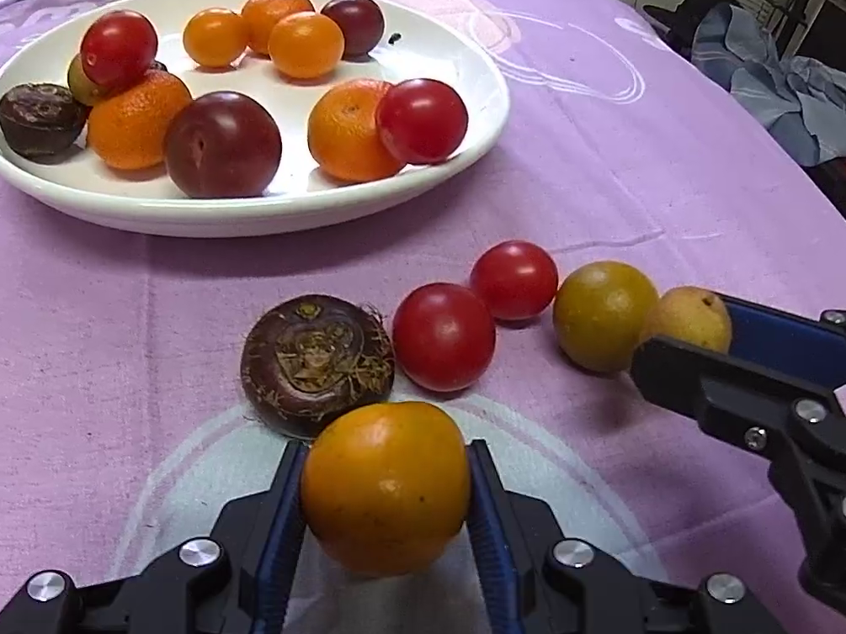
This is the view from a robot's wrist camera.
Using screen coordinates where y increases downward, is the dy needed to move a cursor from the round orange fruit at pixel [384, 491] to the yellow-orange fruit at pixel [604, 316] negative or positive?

negative

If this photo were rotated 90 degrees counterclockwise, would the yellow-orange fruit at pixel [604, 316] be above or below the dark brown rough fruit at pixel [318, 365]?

above

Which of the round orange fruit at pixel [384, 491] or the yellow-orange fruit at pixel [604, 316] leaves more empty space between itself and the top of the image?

the round orange fruit

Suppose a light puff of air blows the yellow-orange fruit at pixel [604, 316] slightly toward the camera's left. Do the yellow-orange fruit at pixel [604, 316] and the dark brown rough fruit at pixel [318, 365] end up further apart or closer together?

closer together

